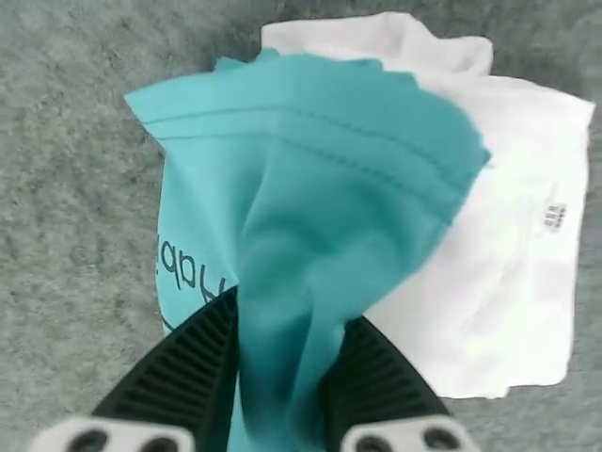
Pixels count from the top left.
Input: Figure out the depth difference between the spot at [31, 207] and the closer spot at [205, 397]
Output: 12.5 cm
Input: Figure out the depth difference between the spot at [92, 163] and the closer spot at [431, 413]
Output: 12.6 cm
Input: quick q: the white shirt @ [513, 236] under 34 cm from the cam? (yes/no)
Output: Yes
Input: Please tell me the depth of the spot at [485, 92] as seen from the camera.
Output: 17.9 cm
Input: what is distance of the spot at [158, 16] to the camera
Output: 19.5 cm
Input: Does the spot at [513, 147] sit beyond the 30 cm mark from the camera? (yes/no)
Output: No
Input: What is the Euclidean distance between the white shirt @ [513, 236] and the spot at [205, 397]?
Output: 16.3 cm
Input: What is the true 3D distance from the spot at [485, 92] to the spot at [31, 207]?
Output: 22.0 cm
